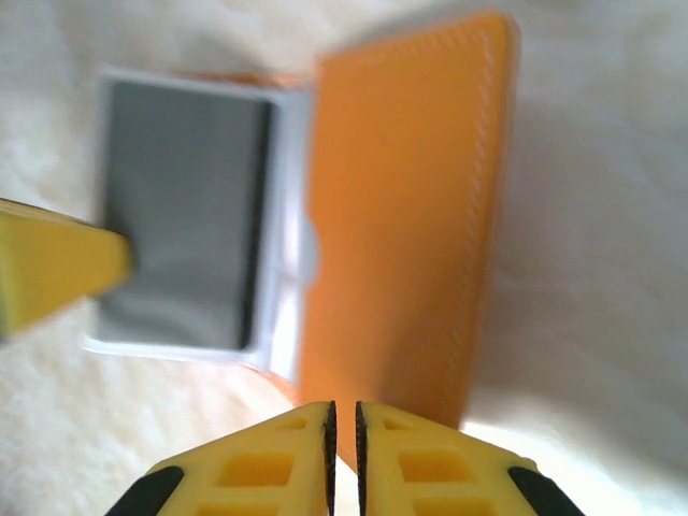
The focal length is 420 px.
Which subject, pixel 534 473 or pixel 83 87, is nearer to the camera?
pixel 534 473

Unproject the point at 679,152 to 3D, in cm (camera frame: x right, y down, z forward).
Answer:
(6.6, -2.2, 8.2)

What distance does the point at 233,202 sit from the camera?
0.138 m

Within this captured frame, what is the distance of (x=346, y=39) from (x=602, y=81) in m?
0.070

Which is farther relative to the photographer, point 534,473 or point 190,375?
point 190,375

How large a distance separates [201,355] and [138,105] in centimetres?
8.5

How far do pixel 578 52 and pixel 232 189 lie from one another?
0.101 metres

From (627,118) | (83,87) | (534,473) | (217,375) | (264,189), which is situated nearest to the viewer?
(534,473)

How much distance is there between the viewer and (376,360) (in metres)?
0.098

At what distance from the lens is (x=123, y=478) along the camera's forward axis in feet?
0.763

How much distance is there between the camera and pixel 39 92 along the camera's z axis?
251mm

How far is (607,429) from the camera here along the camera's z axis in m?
0.094

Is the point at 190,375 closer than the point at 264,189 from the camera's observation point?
No

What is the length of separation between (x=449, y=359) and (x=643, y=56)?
0.072 m

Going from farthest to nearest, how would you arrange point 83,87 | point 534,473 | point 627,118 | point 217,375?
point 83,87 → point 217,375 → point 627,118 → point 534,473

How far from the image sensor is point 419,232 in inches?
3.31

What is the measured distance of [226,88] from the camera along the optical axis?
0.134 m

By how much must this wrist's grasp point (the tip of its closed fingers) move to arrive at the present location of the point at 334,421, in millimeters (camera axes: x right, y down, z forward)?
(-3, -3, -7)

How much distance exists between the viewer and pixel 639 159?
0.086 meters

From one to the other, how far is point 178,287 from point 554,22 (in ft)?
0.422

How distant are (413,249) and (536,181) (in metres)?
0.037

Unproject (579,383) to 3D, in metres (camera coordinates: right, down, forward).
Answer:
(0.054, 0.028, 0.096)

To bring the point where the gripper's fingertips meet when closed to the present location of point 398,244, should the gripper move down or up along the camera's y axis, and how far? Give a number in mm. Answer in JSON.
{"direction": "up", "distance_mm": 39}

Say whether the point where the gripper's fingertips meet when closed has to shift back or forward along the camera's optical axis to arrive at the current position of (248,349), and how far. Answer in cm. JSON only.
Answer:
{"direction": "forward", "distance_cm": 5.5}

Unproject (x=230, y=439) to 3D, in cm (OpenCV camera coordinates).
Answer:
(-2.0, 3.1, 7.3)

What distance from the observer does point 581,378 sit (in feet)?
0.315

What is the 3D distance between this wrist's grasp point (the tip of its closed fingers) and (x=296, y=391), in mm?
44
